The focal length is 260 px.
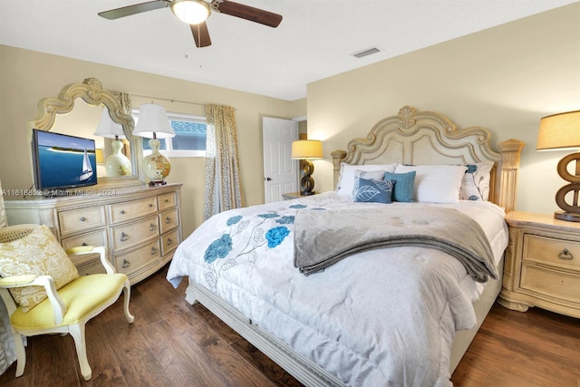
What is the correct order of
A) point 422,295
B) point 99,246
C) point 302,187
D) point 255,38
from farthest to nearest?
point 302,187, point 255,38, point 99,246, point 422,295

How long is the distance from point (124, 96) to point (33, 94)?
2.59 ft

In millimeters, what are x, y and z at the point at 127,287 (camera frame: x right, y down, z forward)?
(-1238, 717, 2016)

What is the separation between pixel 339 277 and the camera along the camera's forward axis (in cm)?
124

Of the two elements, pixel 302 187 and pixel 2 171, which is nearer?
pixel 2 171

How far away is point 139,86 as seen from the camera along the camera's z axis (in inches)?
132

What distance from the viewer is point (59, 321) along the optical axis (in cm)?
150

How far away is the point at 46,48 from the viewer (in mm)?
2623

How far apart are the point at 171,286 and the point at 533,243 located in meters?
3.19

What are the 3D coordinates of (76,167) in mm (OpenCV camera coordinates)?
(-1971, -243, 2447)

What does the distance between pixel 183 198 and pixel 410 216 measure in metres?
3.25

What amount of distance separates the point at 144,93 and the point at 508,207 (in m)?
4.25

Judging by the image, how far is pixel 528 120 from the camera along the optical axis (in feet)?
7.92

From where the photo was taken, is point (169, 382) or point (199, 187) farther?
point (199, 187)

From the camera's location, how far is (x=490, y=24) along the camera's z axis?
8.11 feet

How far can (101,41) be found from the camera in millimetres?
2551

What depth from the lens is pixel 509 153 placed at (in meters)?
2.40

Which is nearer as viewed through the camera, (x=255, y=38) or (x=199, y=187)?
(x=255, y=38)

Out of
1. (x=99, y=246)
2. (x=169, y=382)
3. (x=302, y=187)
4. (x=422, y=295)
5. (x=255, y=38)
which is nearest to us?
(x=422, y=295)

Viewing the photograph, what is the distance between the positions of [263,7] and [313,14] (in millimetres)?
416

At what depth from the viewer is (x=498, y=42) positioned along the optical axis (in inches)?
98.6

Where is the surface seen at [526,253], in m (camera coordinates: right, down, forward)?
(1.86, 0.47, 2.08)

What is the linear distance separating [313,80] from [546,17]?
254 centimetres
